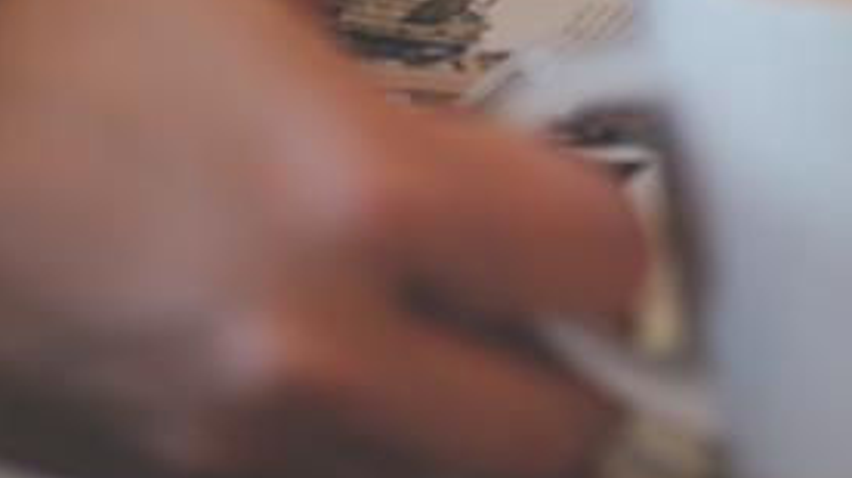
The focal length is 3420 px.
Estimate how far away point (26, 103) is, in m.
0.46
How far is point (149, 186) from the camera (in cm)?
44.9
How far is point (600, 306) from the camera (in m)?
0.46
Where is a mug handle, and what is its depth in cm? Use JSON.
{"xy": [578, 340], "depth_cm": 45.7}
